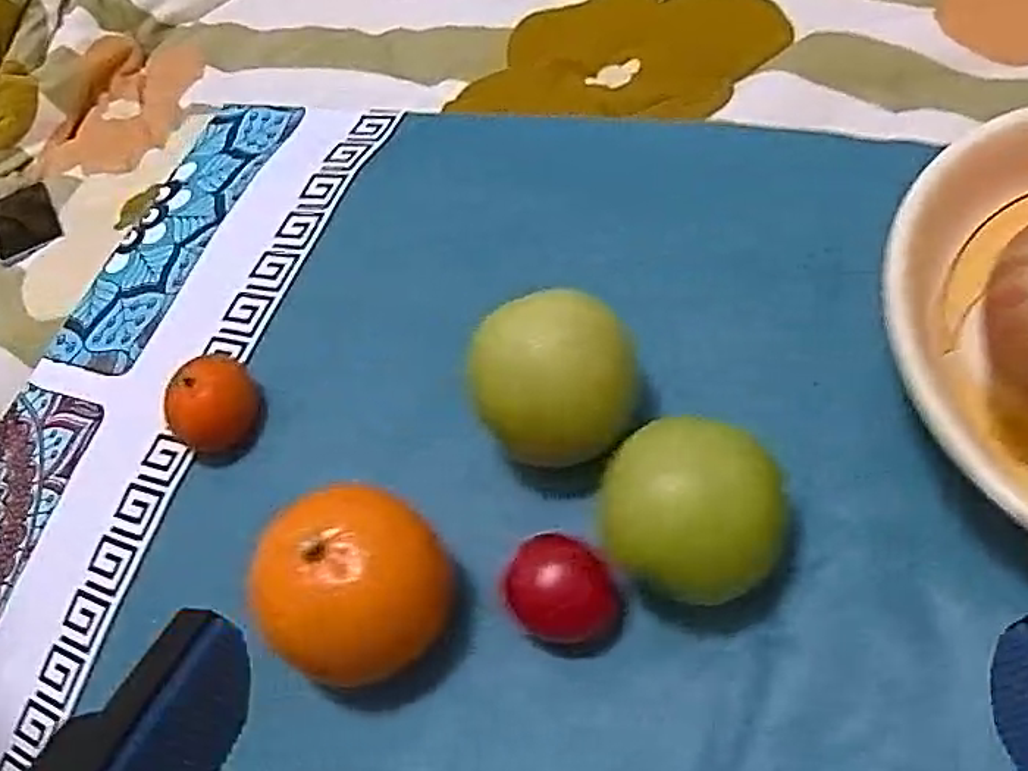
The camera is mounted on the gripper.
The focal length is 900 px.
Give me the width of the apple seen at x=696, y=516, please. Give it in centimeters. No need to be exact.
5 centimeters wide.

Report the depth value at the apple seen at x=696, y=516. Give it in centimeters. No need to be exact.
It's about 23 centimeters away.

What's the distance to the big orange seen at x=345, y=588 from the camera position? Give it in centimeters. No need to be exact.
The camera is 24 centimeters from the big orange seen at x=345, y=588.

